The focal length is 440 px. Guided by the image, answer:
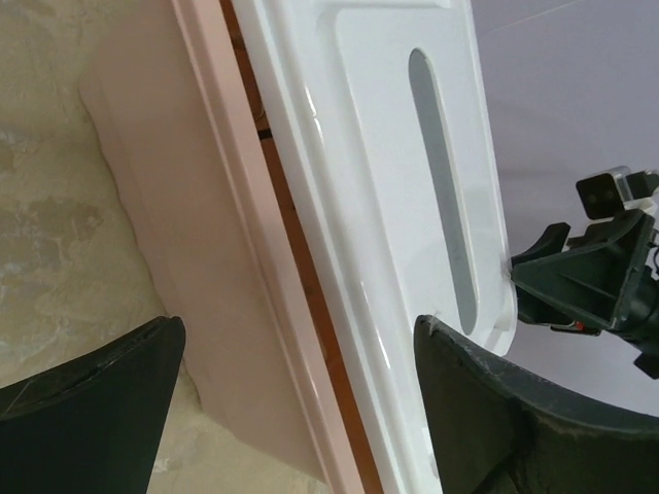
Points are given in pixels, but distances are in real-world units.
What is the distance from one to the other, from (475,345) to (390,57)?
5.76 inches

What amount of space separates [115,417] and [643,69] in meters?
0.633

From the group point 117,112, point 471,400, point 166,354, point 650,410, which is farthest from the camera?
point 650,410

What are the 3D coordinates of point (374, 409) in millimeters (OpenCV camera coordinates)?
(19, 70, 191)

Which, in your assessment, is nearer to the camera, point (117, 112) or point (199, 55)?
point (199, 55)

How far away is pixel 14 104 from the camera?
225 millimetres

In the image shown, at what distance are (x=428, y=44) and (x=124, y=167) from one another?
17.8cm

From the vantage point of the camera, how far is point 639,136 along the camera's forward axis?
522 millimetres

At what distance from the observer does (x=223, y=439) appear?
321 millimetres

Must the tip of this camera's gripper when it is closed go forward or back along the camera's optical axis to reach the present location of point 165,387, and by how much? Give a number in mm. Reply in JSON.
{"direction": "back", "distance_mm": 20}

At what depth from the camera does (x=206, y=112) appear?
15.7 cm

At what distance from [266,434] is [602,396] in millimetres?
518

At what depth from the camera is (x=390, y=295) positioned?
19.7 cm

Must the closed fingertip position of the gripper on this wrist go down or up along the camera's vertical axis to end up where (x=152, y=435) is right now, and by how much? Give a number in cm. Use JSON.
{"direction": "down", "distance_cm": 2.5}

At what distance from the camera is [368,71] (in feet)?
0.622

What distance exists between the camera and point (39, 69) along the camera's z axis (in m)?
0.235

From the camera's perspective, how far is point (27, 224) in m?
0.228

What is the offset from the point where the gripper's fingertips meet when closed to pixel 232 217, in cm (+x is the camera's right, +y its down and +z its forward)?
(-2.7, -3.8, 2.4)

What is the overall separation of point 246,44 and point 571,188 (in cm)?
53.6

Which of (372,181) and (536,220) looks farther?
(536,220)

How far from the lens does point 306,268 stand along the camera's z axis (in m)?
0.178

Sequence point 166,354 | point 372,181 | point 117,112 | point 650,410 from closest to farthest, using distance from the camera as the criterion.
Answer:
point 166,354, point 372,181, point 117,112, point 650,410

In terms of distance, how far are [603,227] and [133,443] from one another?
38.1cm

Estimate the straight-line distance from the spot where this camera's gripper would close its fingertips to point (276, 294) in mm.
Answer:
30

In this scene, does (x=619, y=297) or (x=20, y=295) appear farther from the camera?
(x=619, y=297)

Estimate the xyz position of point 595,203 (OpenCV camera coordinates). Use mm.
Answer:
(236, -39, 395)

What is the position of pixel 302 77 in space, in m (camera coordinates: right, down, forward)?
(-0.010, -0.060, 0.157)
